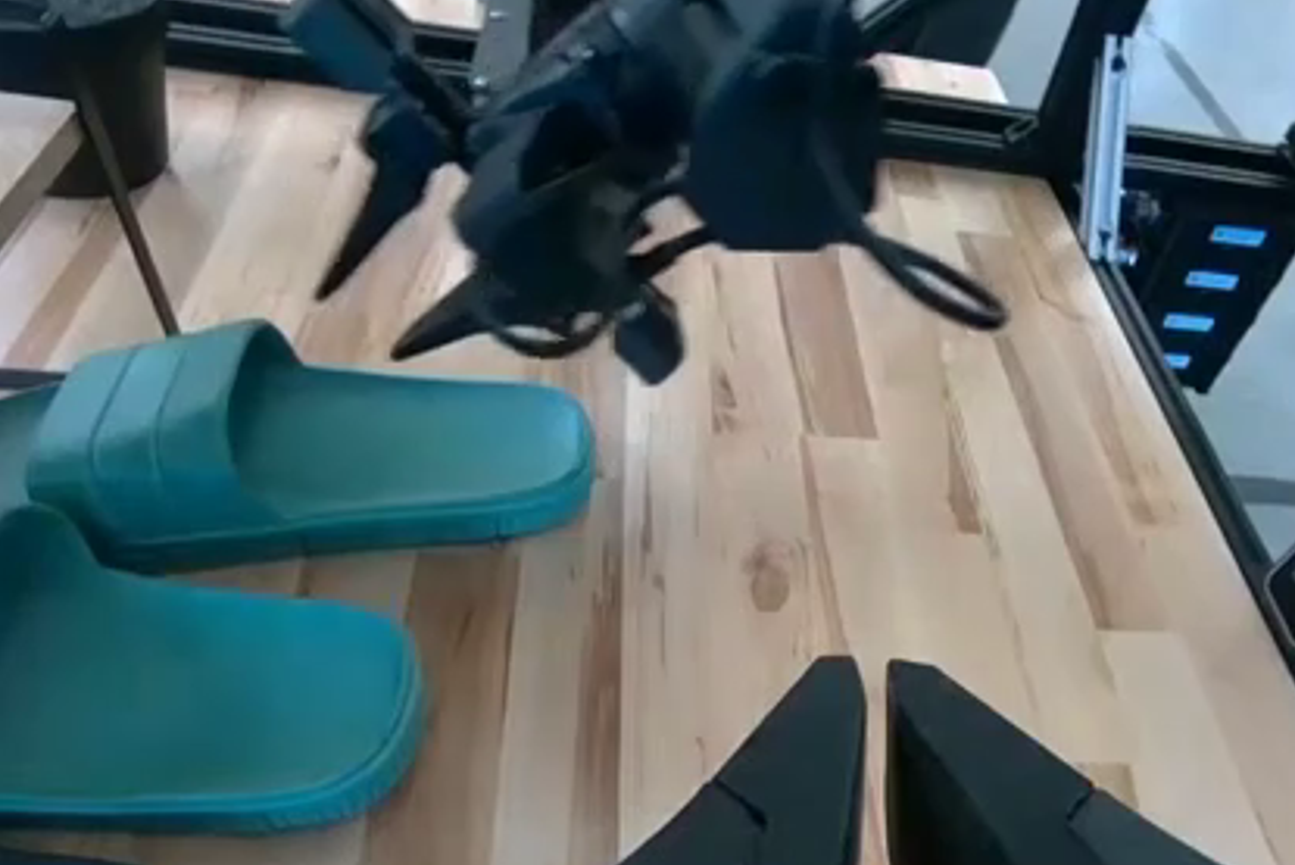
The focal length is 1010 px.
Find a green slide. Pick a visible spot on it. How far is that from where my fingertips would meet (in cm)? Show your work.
Where the fingertips would meet: at (891, 710), depth ≈ 11.0 cm
Green slide: at (216, 451), depth ≈ 38.8 cm
Forward = object depth - fingertip depth = 38.8 - 11.0 = 27.8 cm
Right of the fingertips ≈ -23.5 cm
Down from the fingertips ≈ -5.1 cm
Total distance = √(forward² + right² + down²) = √(27.8² + (-23.5)² + (-5.1)²) = 36.8 cm
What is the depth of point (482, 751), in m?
0.394
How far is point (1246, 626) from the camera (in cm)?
50.7
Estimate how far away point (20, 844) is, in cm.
32.4
